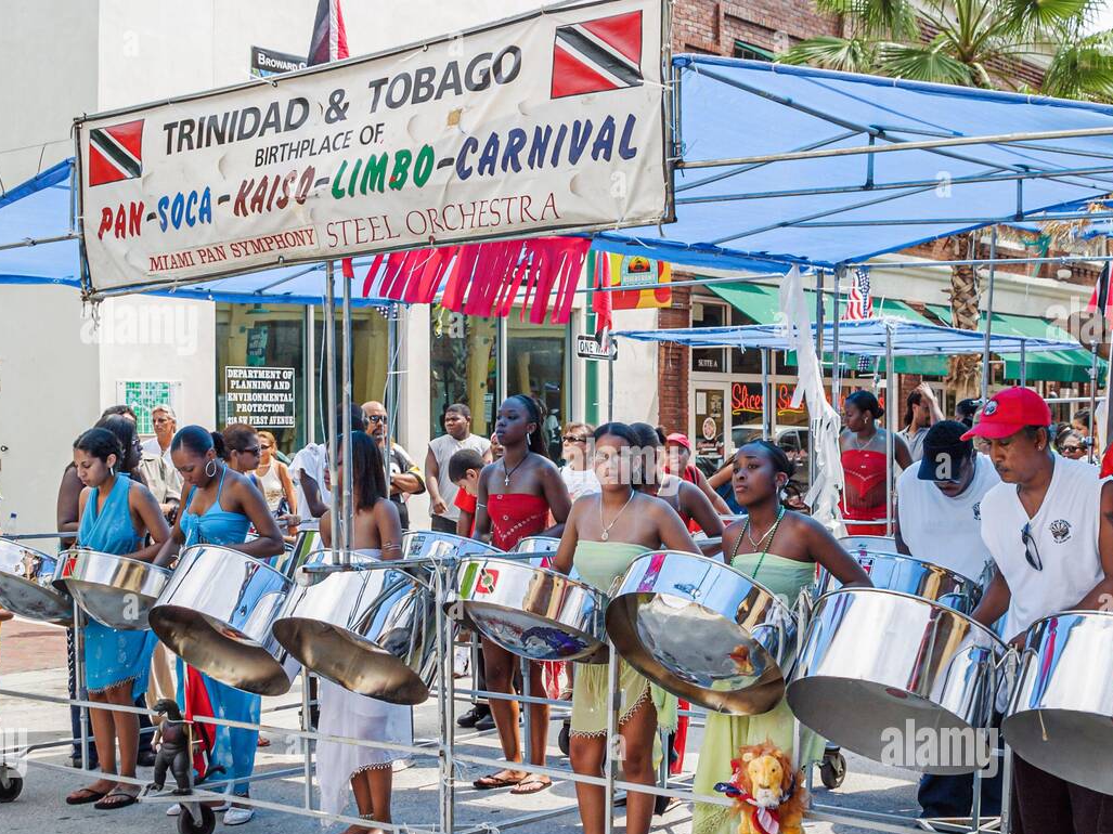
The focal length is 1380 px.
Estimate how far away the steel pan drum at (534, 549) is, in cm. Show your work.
Opposite edges: (511, 548), (553, 562)
True size ≈ 13.9 cm
Size in pixels = √((553 − 511)² + (562 − 548)²) = 44 px
Distance = focal length × true size ÷ size in pixels = 1380 × 13.9 ÷ 44 = 436.0 cm
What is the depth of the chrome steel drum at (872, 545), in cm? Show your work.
Opposite edges: (840, 542), (896, 544)
True size ≈ 17.8 cm
Size in pixels = √((896 − 840)² + (544 − 542)²) = 56 px
Distance = focal length × true size ÷ size in pixels = 1380 × 17.8 ÷ 56 = 438.6 cm
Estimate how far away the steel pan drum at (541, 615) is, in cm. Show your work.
Opposite edges: (456, 604), (604, 614)
True size ≈ 37.1 cm
Size in pixels = √((604 − 456)² + (614 − 604)²) = 148 px
Distance = focal length × true size ÷ size in pixels = 1380 × 37.1 ÷ 148 = 345.9 cm
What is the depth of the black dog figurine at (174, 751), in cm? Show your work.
Opposite edges: (162, 699), (160, 790)
True size ≈ 28.7 cm
Size in pixels = √((162 − 160)² + (790 − 699)²) = 91 px
Distance = focal length × true size ÷ size in pixels = 1380 × 28.7 ÷ 91 = 435.2 cm
